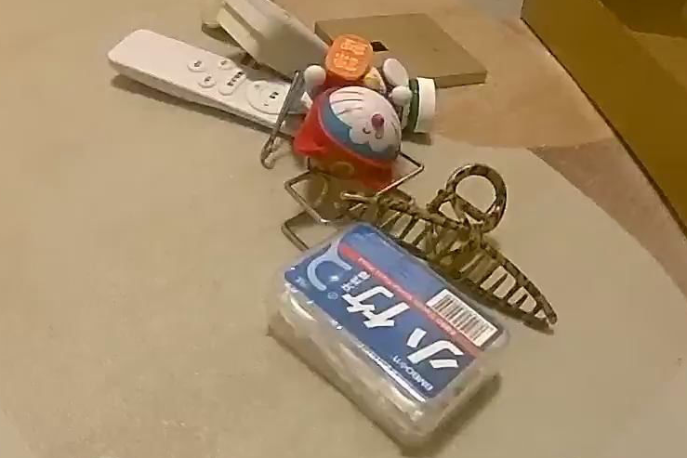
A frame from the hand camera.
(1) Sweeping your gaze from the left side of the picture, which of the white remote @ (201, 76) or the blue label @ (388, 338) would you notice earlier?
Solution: the white remote
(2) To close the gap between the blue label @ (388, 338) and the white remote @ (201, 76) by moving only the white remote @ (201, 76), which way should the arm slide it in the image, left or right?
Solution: right
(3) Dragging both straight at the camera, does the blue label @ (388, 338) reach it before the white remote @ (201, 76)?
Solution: yes
